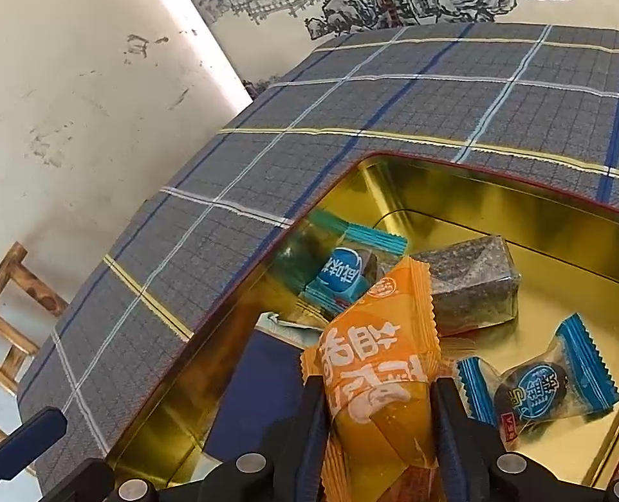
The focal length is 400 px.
**distance camera the orange snack packet located at column 375, row 364**
9.7 cm.

**The spot at pixel column 388, row 161 — depth?**
21.4 cm.

**If I drew a straight line from the spot at pixel column 54, row 395 to the orange snack packet located at column 375, row 364, how long would it be?**
36.1 cm.

